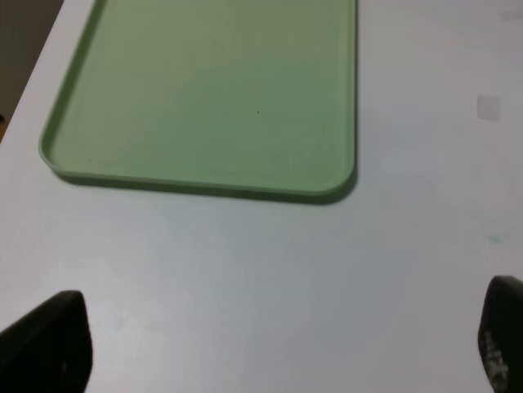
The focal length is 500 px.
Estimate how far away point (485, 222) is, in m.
0.381
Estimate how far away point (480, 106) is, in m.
0.438
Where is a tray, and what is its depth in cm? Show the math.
Location: (225, 97)
Endpoints: (57, 99), (354, 101)
Size in the image = √((354 - 57)² + (101 - 99)²) = 297 px
Physical size ≈ 26.3 cm
Distance = focal length × physical size / size in the image = 500 × 26.3 / 297 = 44.3 cm
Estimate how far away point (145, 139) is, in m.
0.425
